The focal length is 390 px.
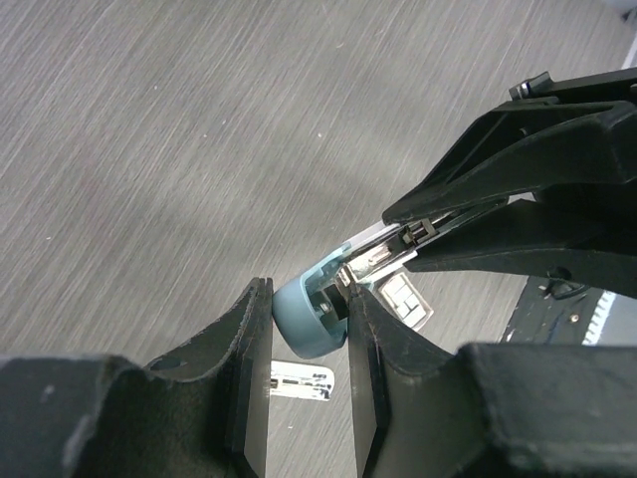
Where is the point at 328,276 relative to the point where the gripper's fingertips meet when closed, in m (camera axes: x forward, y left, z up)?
(0.006, -0.007, 0.004)

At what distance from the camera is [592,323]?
0.471 metres

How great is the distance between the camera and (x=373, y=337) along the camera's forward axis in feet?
0.293

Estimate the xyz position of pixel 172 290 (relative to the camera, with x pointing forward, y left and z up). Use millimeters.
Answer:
(340, 128, -43)

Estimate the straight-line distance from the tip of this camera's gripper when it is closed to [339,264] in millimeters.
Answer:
41

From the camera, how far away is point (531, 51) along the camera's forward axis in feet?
1.513

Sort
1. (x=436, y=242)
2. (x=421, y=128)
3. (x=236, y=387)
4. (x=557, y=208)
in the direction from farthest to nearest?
(x=421, y=128) → (x=436, y=242) → (x=557, y=208) → (x=236, y=387)

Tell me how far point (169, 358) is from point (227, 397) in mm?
19

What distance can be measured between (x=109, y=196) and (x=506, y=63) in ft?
1.462

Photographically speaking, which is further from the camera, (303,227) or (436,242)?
(303,227)

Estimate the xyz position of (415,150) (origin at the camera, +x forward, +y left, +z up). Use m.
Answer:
(0.412, -0.101, 0.095)

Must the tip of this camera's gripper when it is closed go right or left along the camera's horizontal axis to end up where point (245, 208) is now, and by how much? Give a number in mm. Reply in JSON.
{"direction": "left", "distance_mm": 65}

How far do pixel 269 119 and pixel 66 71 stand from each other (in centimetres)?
17.2

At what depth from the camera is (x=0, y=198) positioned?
306mm

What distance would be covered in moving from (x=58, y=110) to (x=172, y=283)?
170 mm

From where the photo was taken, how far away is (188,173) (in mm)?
347

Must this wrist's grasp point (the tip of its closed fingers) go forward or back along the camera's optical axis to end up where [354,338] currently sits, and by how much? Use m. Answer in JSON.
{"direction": "back", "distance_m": 0.038}

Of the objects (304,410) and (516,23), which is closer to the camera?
(304,410)

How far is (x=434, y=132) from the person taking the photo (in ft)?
1.376

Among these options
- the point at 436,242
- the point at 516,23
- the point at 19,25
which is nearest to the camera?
the point at 436,242

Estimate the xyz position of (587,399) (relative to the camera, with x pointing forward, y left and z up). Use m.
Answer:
(0.032, -0.022, -0.013)

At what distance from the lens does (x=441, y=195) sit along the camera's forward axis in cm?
18.3

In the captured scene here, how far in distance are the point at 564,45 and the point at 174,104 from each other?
466 millimetres

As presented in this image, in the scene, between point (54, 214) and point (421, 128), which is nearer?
point (54, 214)

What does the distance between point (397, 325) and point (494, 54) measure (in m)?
0.458

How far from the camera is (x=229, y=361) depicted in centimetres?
7.2

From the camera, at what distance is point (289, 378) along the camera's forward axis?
0.356 m
